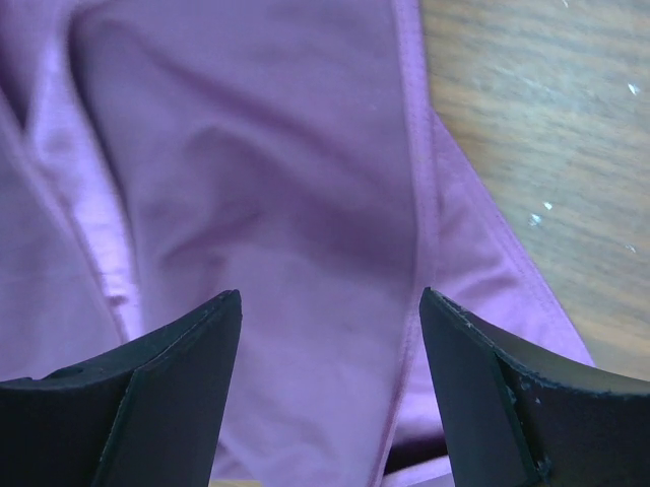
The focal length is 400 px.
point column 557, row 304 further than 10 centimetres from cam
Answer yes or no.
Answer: yes
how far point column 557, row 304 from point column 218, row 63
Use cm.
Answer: approximately 16.9 centimetres
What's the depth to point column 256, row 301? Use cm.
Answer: approximately 19.3 centimetres
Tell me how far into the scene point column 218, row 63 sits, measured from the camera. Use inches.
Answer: approximately 5.9 inches
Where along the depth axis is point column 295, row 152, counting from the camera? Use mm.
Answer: approximately 158 millimetres
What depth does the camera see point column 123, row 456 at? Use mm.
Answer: approximately 67 millimetres
